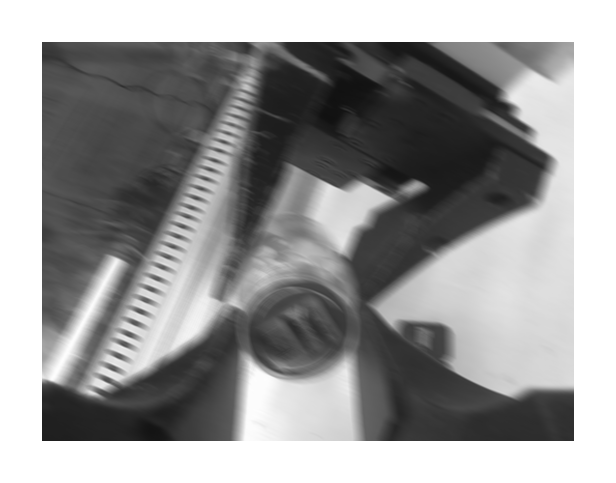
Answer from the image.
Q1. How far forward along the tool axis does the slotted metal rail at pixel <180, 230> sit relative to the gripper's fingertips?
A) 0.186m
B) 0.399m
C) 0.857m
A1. A) 0.186m

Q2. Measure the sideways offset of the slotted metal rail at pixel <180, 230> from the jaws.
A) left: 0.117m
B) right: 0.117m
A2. A) left: 0.117m

